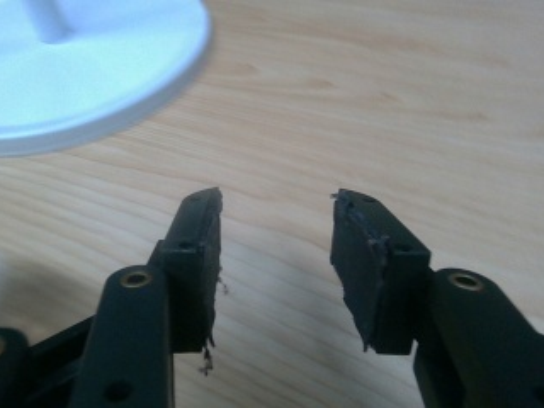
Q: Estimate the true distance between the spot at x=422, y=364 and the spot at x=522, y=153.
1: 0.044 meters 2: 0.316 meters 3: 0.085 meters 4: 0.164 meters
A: 4: 0.164 meters
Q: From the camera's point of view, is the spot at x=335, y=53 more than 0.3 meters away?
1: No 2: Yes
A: 1: No
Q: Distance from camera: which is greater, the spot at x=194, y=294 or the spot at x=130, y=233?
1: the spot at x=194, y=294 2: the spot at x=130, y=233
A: 2: the spot at x=130, y=233
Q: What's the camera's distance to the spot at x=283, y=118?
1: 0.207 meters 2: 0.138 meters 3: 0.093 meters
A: 1: 0.207 meters
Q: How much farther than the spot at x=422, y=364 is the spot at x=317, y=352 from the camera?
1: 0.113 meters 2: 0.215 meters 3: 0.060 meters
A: 3: 0.060 meters
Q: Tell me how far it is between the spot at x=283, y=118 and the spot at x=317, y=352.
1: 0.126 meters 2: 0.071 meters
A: 1: 0.126 meters
